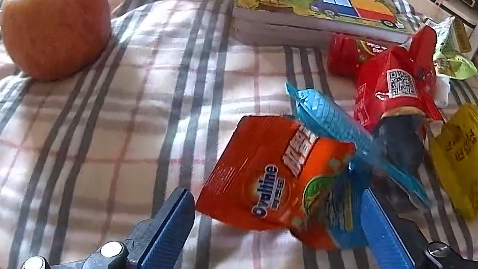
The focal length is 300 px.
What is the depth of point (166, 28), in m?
0.227
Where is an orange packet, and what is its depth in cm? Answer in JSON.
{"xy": [276, 171], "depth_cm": 13.1}
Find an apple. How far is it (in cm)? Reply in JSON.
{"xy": [56, 17], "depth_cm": 15.1}
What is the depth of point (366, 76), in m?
0.163
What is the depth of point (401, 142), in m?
0.147
